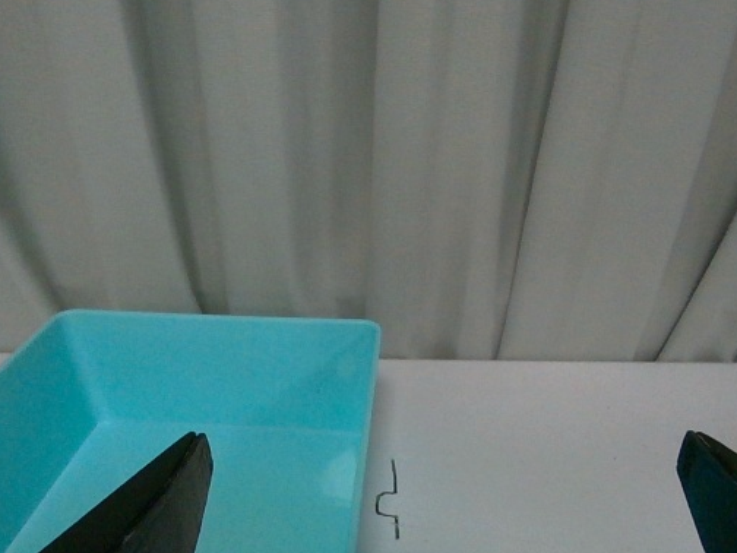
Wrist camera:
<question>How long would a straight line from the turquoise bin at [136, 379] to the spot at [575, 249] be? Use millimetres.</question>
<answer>369 millimetres</answer>
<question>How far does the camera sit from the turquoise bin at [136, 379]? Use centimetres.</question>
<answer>46 centimetres</answer>
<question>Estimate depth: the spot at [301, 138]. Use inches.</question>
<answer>17 inches</answer>
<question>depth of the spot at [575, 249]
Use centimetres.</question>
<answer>48 centimetres</answer>
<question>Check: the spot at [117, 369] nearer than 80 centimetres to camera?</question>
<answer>yes</answer>
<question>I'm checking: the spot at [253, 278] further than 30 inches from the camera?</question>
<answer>no</answer>
